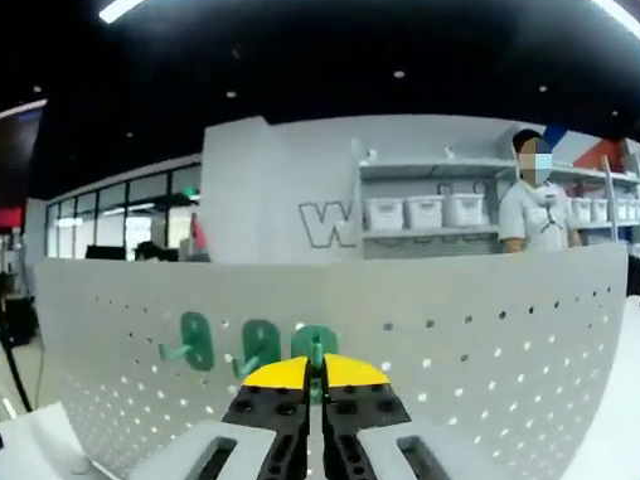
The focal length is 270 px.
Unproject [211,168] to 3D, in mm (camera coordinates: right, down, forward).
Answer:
(-1222, -801, 2746)

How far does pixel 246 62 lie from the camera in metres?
1.916

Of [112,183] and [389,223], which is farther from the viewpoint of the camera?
[112,183]

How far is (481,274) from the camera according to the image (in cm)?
14.1

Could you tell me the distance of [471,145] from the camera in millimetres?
2430

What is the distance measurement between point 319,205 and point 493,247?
1.826 m

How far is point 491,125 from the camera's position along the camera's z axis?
7.798 feet

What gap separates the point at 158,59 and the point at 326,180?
2100 millimetres

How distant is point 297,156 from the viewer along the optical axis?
9.133 ft

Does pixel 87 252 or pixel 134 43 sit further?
pixel 87 252

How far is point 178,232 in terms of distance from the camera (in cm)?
350.3

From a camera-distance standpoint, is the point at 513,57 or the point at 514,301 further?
the point at 513,57

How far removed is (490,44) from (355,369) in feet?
8.607

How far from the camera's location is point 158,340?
17.2cm

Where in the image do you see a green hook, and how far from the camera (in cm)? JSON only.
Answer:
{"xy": [314, 349], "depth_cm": 12.4}

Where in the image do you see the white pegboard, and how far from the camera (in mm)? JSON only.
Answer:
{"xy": [475, 349], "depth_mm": 139}

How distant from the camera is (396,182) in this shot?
2.515 meters

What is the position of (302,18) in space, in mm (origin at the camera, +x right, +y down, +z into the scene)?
(-120, -1644, 1474)

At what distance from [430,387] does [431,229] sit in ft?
6.556
